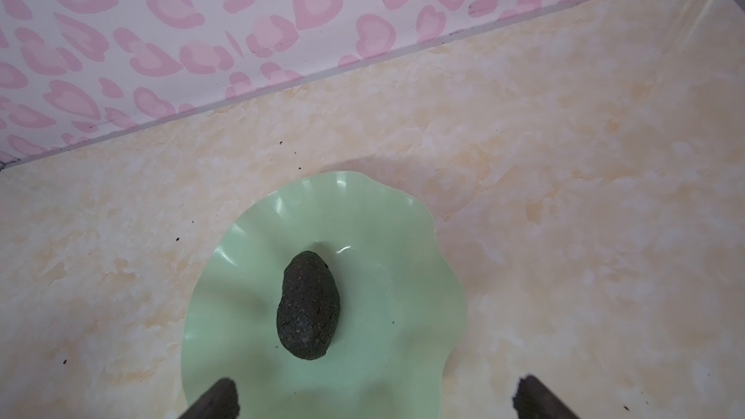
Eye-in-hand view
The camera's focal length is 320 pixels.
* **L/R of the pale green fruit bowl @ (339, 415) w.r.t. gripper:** Left
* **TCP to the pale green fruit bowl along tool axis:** 9 centimeters
